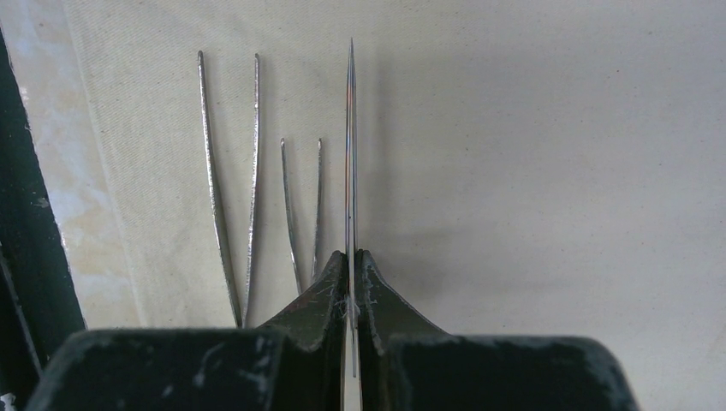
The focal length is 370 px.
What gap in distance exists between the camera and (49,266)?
15.2 cm

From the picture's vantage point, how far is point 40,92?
132 millimetres

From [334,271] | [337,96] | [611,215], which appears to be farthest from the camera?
[611,215]

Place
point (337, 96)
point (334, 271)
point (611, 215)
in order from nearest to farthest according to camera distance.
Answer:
point (334, 271)
point (337, 96)
point (611, 215)

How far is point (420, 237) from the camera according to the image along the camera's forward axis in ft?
0.52

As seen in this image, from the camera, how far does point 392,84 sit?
0.14 metres

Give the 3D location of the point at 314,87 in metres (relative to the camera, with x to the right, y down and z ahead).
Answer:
(-0.018, -0.045, 0.139)

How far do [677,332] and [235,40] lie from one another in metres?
0.25

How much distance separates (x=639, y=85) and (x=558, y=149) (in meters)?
0.04

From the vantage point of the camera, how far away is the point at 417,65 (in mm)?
140

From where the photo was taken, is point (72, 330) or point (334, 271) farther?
point (72, 330)

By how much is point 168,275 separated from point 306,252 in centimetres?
5.9

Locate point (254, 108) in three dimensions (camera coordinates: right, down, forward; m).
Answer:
(-0.041, -0.037, 0.139)

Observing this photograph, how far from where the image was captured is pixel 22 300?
0.509ft

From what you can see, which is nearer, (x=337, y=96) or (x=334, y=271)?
(x=334, y=271)

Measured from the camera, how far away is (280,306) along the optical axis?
0.536 ft

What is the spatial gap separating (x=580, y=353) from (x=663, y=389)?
232 millimetres

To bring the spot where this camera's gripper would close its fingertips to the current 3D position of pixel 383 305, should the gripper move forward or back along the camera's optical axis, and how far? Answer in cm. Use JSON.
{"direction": "back", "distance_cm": 5.8}

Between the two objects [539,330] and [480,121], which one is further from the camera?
[539,330]

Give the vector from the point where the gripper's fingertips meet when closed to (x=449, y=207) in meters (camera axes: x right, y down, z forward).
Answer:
(0.041, -0.021, 0.008)

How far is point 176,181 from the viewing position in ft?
0.47

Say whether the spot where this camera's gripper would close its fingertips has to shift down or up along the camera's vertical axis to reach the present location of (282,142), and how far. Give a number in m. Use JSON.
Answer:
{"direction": "up", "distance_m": 0.046}

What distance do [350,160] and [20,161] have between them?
0.13 meters

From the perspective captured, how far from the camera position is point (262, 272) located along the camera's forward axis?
0.519ft

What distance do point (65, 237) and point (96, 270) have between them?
17 mm

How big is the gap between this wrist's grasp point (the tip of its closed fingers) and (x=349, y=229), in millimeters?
12

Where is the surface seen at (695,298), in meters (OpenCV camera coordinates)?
(0.165, 0.045, 0.181)
